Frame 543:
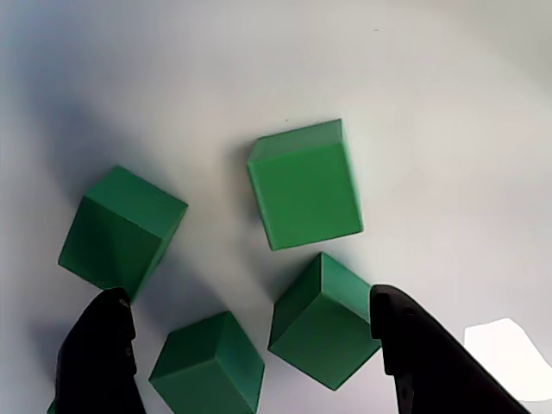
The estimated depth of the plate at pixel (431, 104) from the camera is 10.8 cm.
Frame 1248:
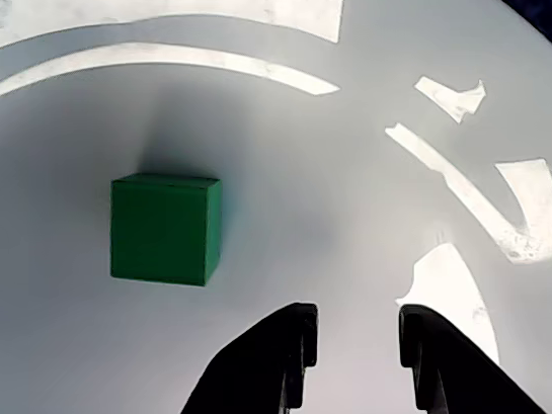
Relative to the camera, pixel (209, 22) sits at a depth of 12.8 cm.
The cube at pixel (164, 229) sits 11.5 cm from the camera.
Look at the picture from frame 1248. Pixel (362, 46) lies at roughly 12.9 cm from the camera.
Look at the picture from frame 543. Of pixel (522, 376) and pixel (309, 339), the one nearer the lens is pixel (309, 339).
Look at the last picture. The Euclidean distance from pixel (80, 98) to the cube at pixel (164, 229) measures 4.4 cm.
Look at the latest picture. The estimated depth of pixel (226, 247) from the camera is 13.5 cm.
